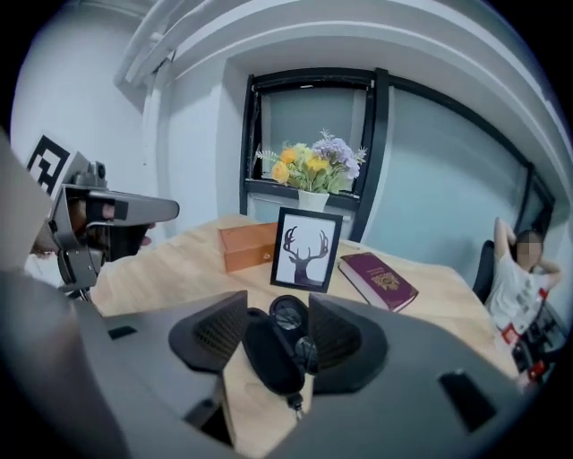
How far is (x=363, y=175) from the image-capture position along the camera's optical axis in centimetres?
71.5

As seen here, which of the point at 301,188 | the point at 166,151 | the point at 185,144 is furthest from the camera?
the point at 166,151

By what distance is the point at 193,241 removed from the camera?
0.49 m

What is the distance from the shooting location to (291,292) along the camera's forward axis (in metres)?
0.33

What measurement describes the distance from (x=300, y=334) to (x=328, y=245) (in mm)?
202

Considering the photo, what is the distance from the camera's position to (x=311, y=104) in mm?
765

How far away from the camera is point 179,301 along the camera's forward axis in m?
0.25

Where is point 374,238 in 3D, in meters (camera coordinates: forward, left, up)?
(0.860, -0.675, -0.073)

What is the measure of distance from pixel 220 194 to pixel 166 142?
0.84 m

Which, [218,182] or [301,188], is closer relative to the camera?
[301,188]

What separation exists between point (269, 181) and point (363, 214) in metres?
0.71

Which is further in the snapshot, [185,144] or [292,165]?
[185,144]

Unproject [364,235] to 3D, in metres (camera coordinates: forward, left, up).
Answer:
(0.877, -0.600, -0.047)

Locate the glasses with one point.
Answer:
(288, 315)

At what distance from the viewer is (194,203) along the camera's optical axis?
943 mm

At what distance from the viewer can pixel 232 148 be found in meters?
0.85

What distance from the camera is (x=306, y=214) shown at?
12.27 inches

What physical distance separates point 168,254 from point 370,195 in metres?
1.03

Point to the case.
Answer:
(269, 359)
